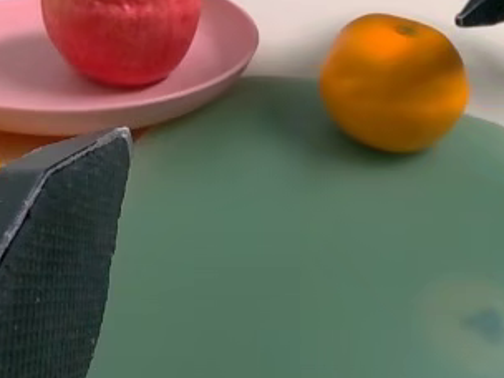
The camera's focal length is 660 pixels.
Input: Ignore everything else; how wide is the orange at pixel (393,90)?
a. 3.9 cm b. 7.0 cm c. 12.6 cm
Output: b
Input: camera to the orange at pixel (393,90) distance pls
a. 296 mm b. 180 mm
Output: a
